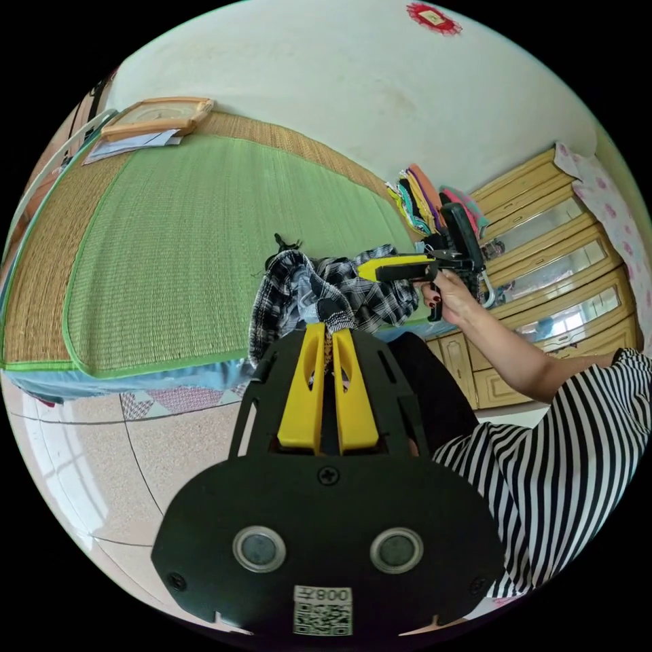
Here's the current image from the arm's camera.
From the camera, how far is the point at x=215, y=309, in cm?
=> About 23.0 cm from the camera.
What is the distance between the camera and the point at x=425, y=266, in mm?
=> The point at x=425, y=266 sits about 230 mm away.
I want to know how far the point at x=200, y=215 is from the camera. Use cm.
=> Approximately 24.0 cm.
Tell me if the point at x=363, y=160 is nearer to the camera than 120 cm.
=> Yes
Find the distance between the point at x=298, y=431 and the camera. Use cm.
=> 6.4 cm from the camera.
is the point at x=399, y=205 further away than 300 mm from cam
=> Yes
